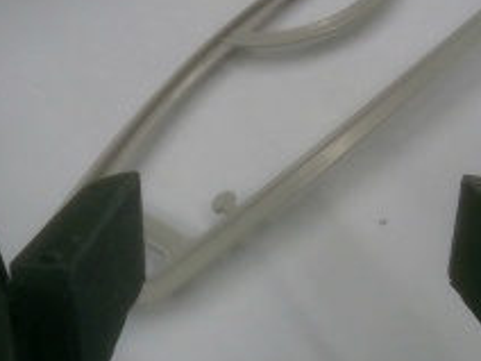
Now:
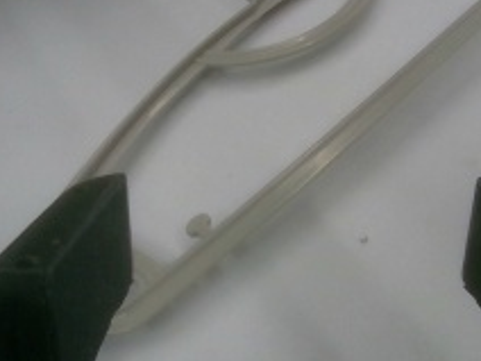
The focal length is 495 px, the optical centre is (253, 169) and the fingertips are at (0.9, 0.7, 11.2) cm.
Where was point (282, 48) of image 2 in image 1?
[306, 32]
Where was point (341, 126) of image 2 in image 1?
[360, 114]
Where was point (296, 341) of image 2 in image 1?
[314, 316]
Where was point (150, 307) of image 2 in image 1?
[175, 280]
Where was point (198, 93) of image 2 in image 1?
[225, 72]
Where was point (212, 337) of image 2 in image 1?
[233, 309]
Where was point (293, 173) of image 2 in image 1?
[310, 160]
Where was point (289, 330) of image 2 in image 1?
[308, 305]
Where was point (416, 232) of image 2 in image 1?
[433, 216]
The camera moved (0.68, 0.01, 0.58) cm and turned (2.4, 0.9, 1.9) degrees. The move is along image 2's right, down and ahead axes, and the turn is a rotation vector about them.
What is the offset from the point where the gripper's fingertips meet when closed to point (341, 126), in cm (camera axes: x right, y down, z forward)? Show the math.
Same point in image 1: (360, 114)
Lens distortion: small
Without the rotation = (360, 114) rotated by (-2.4, -0.9, -1.9) degrees = (350, 132)
Disparity in x = 350 - 341 = 9 px, too small to triangulate
Estimated depth ≈ 19.5 cm
Right of the camera = (x - centre x) * depth / focal length = (341 - 253) * 19.5 / 495 = 3.5 cm
Down from the camera = (y - centre y) * depth / focal length = (126 - 169) * 19.5 / 495 = -1.7 cm
Offset = (right, down, depth) - fingertips = (3.5, -1.7, 19.5) - (0.9, 0.7, 11.2) = (2.6, -2.4, 8.3) cm
Between the fingers? no
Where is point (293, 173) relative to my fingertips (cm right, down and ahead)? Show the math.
Same point in image 1: (310, 160)
Lens distortion: small
Without the rotation = (310, 160) rotated by (-2.4, -0.9, -1.9) degrees = (302, 179)
Disparity in x = 302 - 293 = 9 px, too small to triangulate
Estimated depth ≈ 18.4 cm
Right of the camera = (x - centre x) * depth / focal length = (293 - 253) * 18.4 / 495 = 1.5 cm
Down from the camera = (y - centre y) * depth / focal length = (173 - 169) * 18.4 / 495 = 0.1 cm
Offset = (right, down, depth) - fingertips = (1.5, 0.1, 18.4) - (0.9, 0.7, 11.2) = (0.6, -0.6, 7.2) cm
Between the fingers? no
